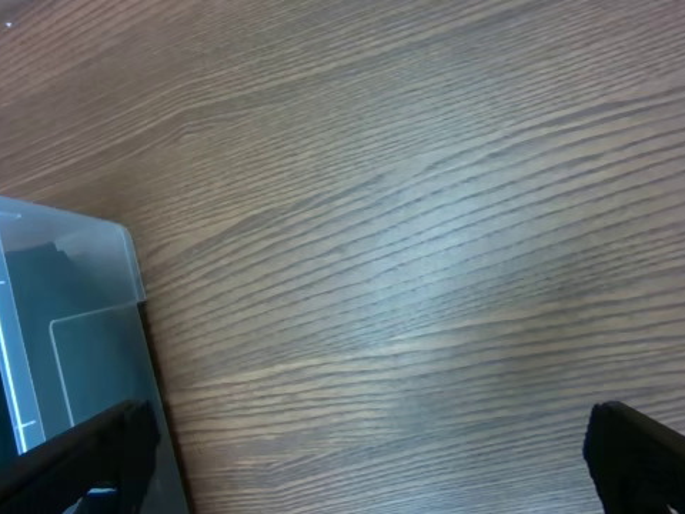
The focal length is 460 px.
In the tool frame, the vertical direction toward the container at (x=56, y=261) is down.
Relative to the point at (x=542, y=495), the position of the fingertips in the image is higher.
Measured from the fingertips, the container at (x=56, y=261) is 30 centimeters away.
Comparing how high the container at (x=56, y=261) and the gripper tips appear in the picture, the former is higher.
